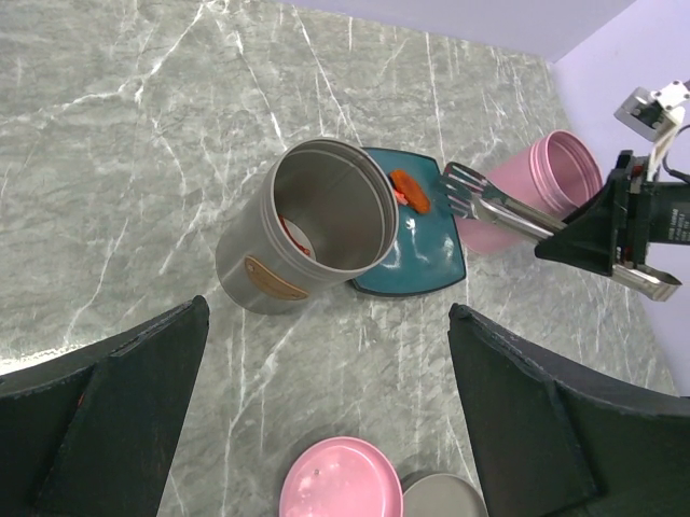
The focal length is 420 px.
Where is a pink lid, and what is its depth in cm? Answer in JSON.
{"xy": [343, 478], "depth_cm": 39.3}
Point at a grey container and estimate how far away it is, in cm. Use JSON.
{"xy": [331, 194], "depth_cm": 37.8}
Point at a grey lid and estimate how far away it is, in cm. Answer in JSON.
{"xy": [437, 494], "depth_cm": 43.2}
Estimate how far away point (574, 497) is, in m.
0.07
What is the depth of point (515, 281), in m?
0.61
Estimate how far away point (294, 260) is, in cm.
28.3
